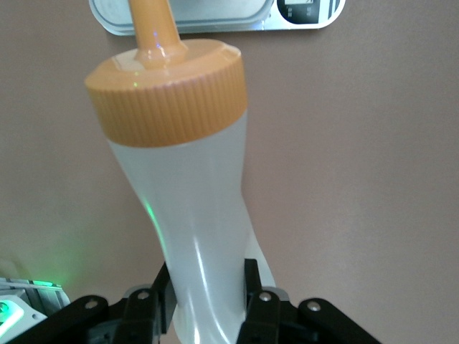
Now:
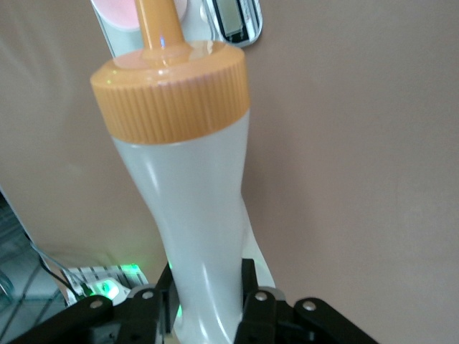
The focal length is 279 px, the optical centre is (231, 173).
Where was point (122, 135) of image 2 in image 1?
moved
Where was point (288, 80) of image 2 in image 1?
[343, 96]
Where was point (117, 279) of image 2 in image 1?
[25, 297]
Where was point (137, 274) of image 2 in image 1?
[56, 290]
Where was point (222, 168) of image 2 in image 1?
moved
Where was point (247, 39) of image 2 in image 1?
[314, 21]
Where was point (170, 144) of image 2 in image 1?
moved
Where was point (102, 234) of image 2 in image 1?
[11, 235]
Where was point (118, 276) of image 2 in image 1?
[27, 292]
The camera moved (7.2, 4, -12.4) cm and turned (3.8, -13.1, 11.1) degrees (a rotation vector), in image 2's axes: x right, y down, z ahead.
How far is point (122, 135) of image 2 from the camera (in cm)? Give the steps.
Match in image 1: it moved, so can't triangulate
Depth ≈ 8.5 cm
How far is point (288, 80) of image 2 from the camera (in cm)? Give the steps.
Match in image 1: (343, 96)
Lens distortion: small
With the camera's turn undone = (343, 96) rotated by (-3.8, 13.1, -11.1) degrees = (404, 79)
Shift in x = 404 − 288 = 116 px
Pixels from centre = 404 − 231 = 173 px
Depth = (focal length × move right − pixels from centre × move ahead) / shift = (279 × 7.2 − 173 × (-12.4)) / 116 = (2008.8 − (-2145.2)) / 116 = 4154 / 116 = 35.8 cm
